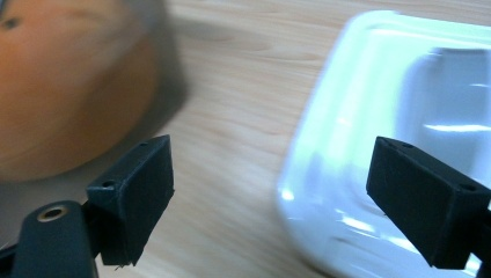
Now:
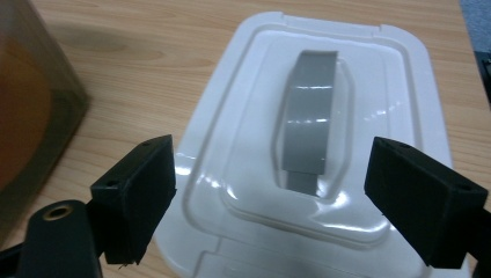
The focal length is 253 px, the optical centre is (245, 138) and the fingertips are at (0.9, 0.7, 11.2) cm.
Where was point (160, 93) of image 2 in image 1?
[268, 82]
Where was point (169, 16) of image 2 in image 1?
[272, 12]
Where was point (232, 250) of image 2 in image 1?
[360, 240]
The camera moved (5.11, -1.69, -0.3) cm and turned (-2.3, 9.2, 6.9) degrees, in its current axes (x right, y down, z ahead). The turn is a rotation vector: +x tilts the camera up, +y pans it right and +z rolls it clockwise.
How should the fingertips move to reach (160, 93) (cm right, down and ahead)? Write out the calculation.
Same point in image 1: (268, 82)
Lens distortion: small
Corrected for the turn = (268, 82) rotated by (2.3, -9.2, -6.9) degrees = (220, 71)
Shift in x = 220 - 160 = 60 px
Pixels from centre = 220 - 245 = -25 px
Depth = (focal length · move right - pixels from centre · move ahead) / shift = (253 · 5.11 - (-25) · (-0.3)) / 60 = (1292.83 - 7.5) / 60 = 1285.33 / 60 = 21.4 cm
Right of the camera = (x - centre x) · depth / focal length = (160 - 245) · 21.4 / 253 = -7.2 cm
Down from the camera = (y - centre y) · depth / focal length = (93 - 138) · 21.4 / 253 = -3.8 cm
From the fingertips = (right, down, depth) - fingertips = (-7.2, -3.8, 21.4) - (0.9, 0.7, 11.2) = (-8.1, -4.5, 10.2) cm
Is that point where the fingertips would close? no
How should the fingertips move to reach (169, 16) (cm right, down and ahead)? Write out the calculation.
Same point in image 1: (272, 12)
Lens distortion: small
Corrected for the turn = (272, 12) rotated by (2.3, -9.2, -6.9) degrees = (215, -1)
Shift in x = 215 - 169 = 46 px
Pixels from centre = 215 - 245 = -30 px
Depth = (focal length · move right - pixels from centre · move ahead) / shift = (253 · 5.11 - (-30) · (-0.3)) / 46 = (1292.83 - 9) / 46 = 1283.83 / 46 = 27.9 cm
Right of the camera = (x - centre x) · depth / focal length = (169 - 245) · 27.9 / 253 = -8.4 cm
Down from the camera = (y - centre y) · depth / focal length = (16 - 138) · 27.9 / 253 = -13.5 cm
From the fingertips = (right, down, depth) - fingertips = (-8.4, -13.5, 27.9) - (0.9, 0.7, 11.2) = (-9.3, -14.2, 16.7) cm
Is that point where the fingertips would close? no
